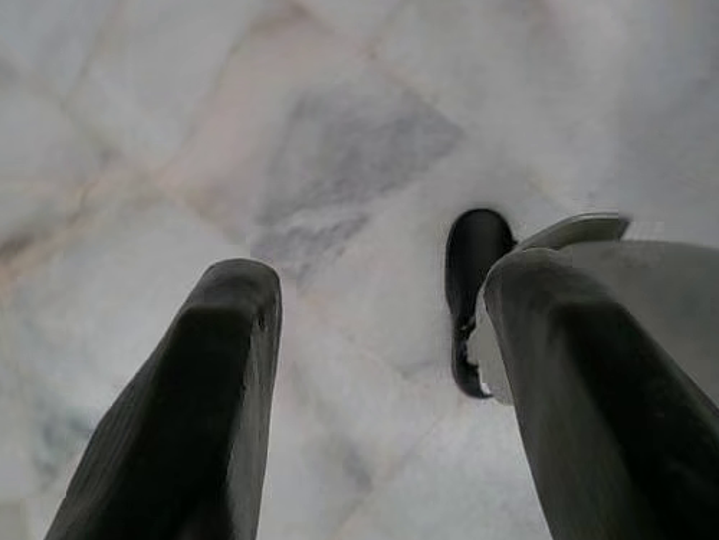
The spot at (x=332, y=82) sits 610 mm from the camera.
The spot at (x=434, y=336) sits 632 mm from the camera.
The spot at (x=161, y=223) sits 653 mm from the camera.
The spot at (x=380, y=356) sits 643 mm from the camera.
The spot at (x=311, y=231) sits 635 mm from the camera.
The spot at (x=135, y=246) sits 661 mm from the camera.
